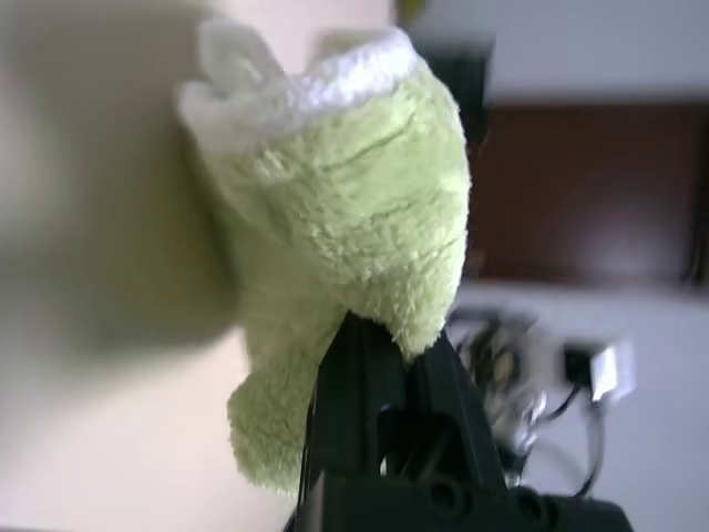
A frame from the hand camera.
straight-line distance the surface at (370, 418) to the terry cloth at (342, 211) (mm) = 40
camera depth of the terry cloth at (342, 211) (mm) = 89
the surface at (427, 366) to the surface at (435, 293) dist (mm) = 16
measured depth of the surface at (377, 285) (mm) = 94
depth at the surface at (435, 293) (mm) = 93
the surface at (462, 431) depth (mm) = 77
